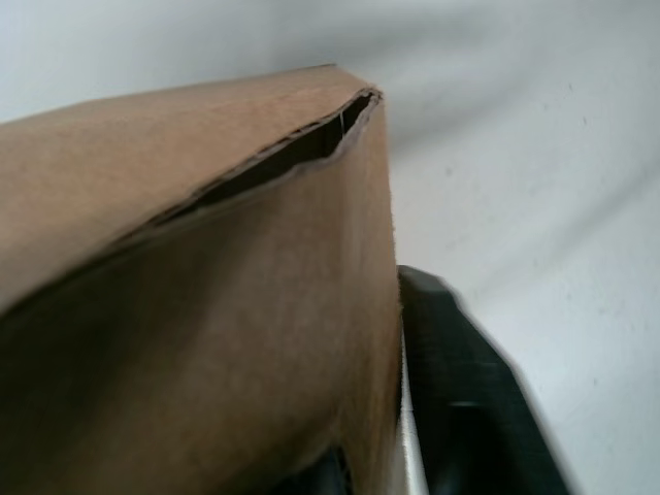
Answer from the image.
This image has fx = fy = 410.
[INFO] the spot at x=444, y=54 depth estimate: 0.144 m.
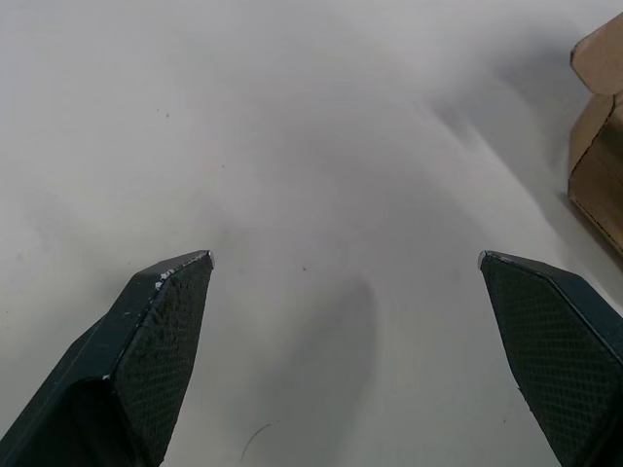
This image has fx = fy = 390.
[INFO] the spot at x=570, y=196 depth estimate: 0.170 m.
